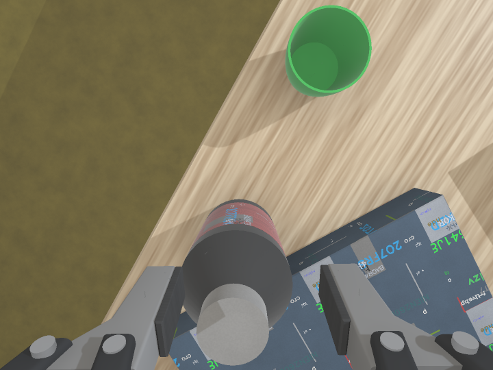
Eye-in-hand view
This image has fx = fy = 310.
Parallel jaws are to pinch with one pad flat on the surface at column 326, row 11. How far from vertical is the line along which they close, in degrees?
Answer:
Approximately 88 deg
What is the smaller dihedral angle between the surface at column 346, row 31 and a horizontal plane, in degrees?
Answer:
Approximately 85 deg
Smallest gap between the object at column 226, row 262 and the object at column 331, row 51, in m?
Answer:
Approximately 0.09 meters
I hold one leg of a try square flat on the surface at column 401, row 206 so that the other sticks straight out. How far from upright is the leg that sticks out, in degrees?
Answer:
Approximately 90 deg
